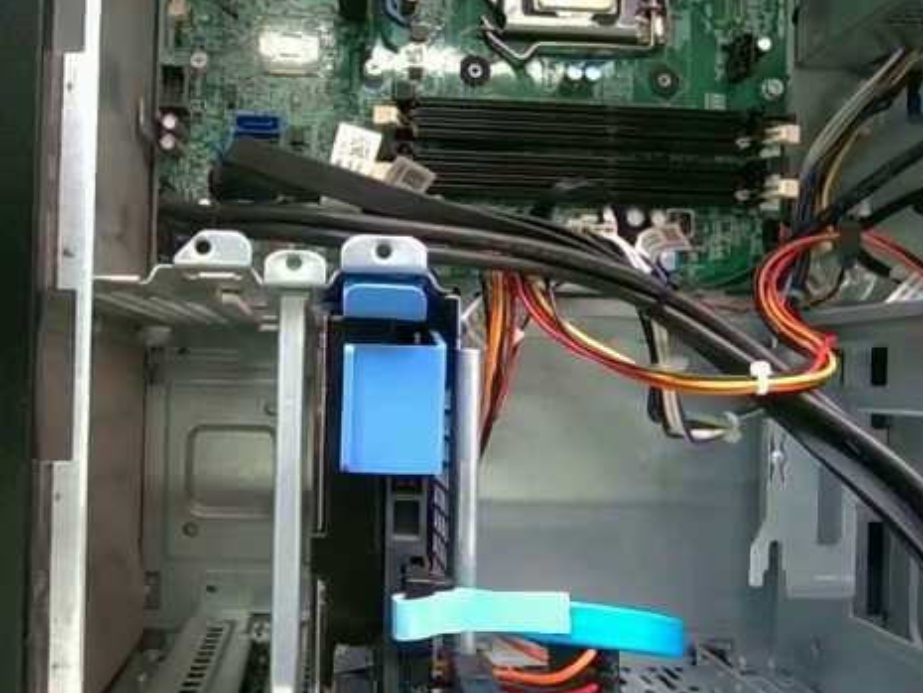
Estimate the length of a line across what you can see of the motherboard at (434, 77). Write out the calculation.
True size ≈ 24.3 cm
Opposite edges: (160, 73), (787, 84)
Apparent size = √((787 − 160)² + (84 − 73)²) = 627 px
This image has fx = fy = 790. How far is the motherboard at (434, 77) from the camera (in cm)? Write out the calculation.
Depth = focal length × true size ÷ apparent size = 790 × 24.3 ÷ 627 = 30.6 cm
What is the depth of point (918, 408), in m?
0.24
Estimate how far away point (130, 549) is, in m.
0.28
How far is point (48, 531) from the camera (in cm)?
14.4
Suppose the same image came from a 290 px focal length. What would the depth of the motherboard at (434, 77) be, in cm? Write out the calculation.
Depth = focal length × true size ÷ apparent size = 290 × 24.3 ÷ 627 = 11.2 cm
